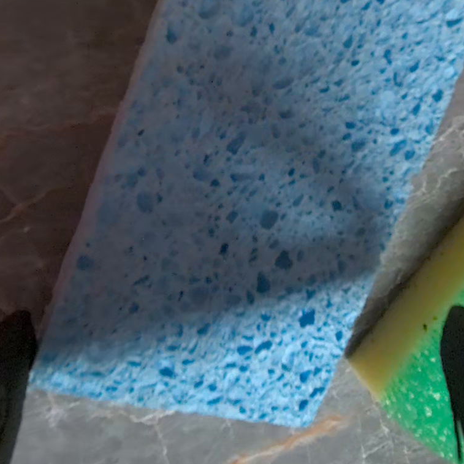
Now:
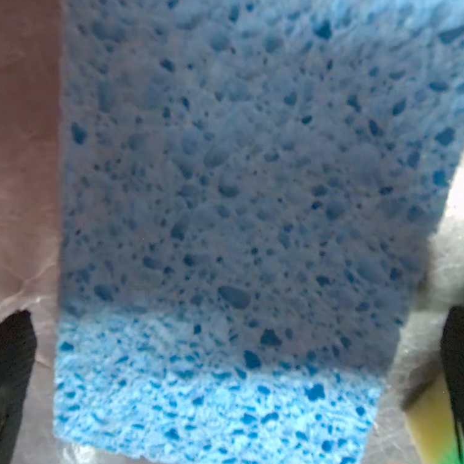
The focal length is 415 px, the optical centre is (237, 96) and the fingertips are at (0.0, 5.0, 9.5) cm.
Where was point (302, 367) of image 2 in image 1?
[302, 291]
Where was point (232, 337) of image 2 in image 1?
[252, 258]
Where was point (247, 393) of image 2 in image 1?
[250, 319]
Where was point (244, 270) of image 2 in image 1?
[279, 190]
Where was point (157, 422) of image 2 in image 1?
[157, 356]
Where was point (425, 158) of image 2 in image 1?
[423, 110]
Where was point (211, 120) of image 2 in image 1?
[286, 47]
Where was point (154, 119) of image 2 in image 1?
[242, 36]
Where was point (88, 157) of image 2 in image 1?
[174, 58]
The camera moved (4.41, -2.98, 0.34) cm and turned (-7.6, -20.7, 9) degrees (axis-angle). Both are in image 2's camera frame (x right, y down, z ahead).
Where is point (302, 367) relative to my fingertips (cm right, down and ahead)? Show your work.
Same point in image 1: (302, 291)
Lens distortion: small
With the camera's turn undone = (302, 291) rotated by (7.6, 20.7, -9) degrees = (494, 224)
Parallax in x = 494 - 302 = 192 px
Pixels from centre = 494 - 237 = 257 px
Depth = (focal length × move right - pixels from centre × move ahead) / parallax = (415 × 4.41 - 257 × 0.34) / 192 = (1830.15 - 87.38) / 192 = 1742.77 / 192 = 9.1 cm
Right of the camera ≈ 1.4 cm
Down from the camera ≈ 5.5 cm
Offset = (right, down, depth) - fingertips = (1.4, 5.5, 9.1) - (0.0, 5.0, 9.5) = (1.4, 0.5, -0.4) cm
If I closed now, would that point be between the fingertips? yes
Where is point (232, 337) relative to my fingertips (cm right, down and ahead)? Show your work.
Same point in image 1: (252, 258)
Lens distortion: small
With the camera's turn undone = (252, 258) rotated by (7.6, 20.7, -9) degrees = (430, 192)
Parallax in x = 430 - 232 = 198 px
Pixels from centre = 430 - 237 = 193 px
Depth = (focal length × move right - pixels from centre × move ahead) / parallax = (415 × 4.41 - 193 × 0.34) / 198 = (1830.15 - 65.62) / 198 = 1764.53 / 198 = 8.9 cm
Right of the camera ≈ -0.1 cm
Down from the camera ≈ 4.8 cm
Offset = (right, down, depth) - fingertips = (-0.1, 4.8, 8.9) - (0.0, 5.0, 9.5) = (-0.1, -0.2, -0.6) cm
If I closed now, would that point be between the fingertips? yes
